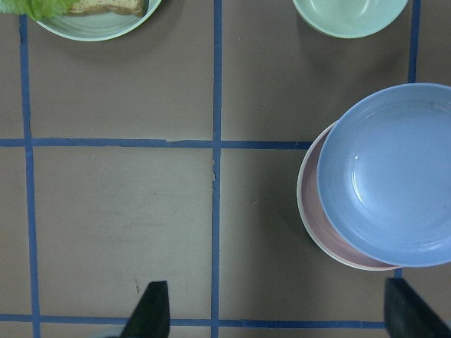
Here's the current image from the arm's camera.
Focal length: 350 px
To aim the arm at the blue plate @ (403, 164), jog it 15.9 centimeters right and 2.8 centimeters up.
Along the gripper's pointing direction, the blue plate @ (403, 164) lies ahead of the fingertips by 23.1 centimeters.
